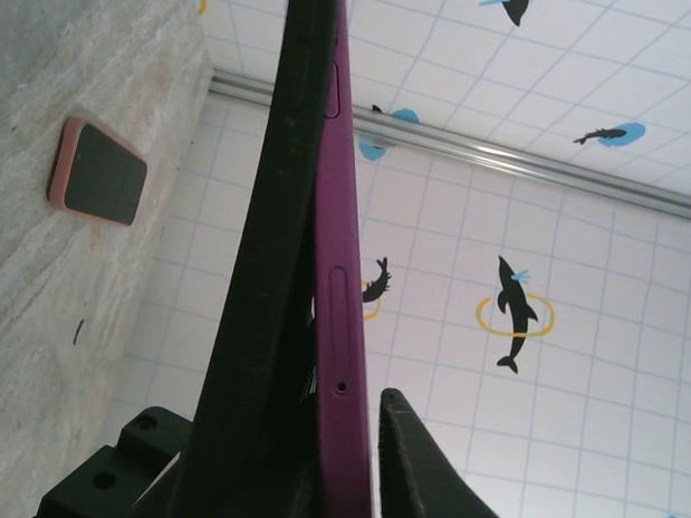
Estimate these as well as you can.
Checking: how far is the point at column 669, row 314 from my camera right now? Use centimeters. Round it. Leave out the unit. 75
Say how far the point at column 610, row 183 is from the purple phone seen at column 334, row 328. Use centimeters. Round it. Leave out the unit. 83
What distance separates the point at column 30, row 471 from the point at column 617, row 188? Use centimeters. Round it. Leave out the unit. 90
Judging from the image, how far is the point at column 669, row 314 from the point at column 575, row 452? Use centimeters. Round it. Leave out the unit. 30
please estimate depth for the point at column 575, row 452
Use centimeters. Round it. Leave out the unit. 69
Compute the depth of the purple phone seen at column 334, row 328 in camera coordinates. Use centimeters. Round it. Leave out the unit. 7
How far from the point at column 505, row 308 is the point at column 451, row 255? Use centimeters. Round it. Leave out the unit. 13
Estimate how far from the lens the point at column 451, row 255 is. Use centimeters. Round it. Leave out the unit. 72
